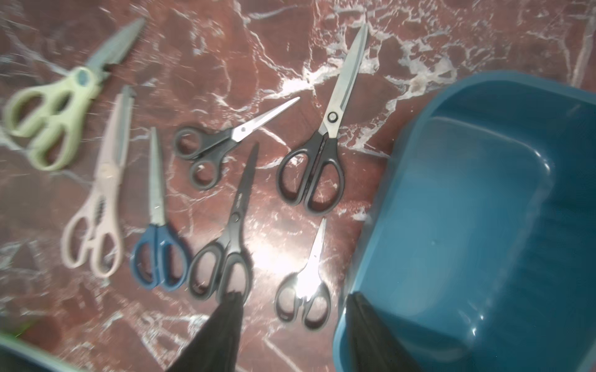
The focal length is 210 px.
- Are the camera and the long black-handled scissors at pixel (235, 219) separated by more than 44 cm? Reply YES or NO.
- NO
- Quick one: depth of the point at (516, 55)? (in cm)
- Relative to the camera, the point at (516, 55) sits at a depth of 18.2 cm.
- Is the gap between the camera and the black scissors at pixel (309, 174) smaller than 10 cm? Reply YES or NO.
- NO
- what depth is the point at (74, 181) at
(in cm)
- The point at (74, 181) is at a depth of 24.4 cm.
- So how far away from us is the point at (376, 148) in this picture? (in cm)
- From the viewpoint of this photo, the point at (376, 148) is 20.4 cm away.
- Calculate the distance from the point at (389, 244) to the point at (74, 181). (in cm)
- The point at (389, 244) and the point at (74, 181) are 35.8 cm apart.
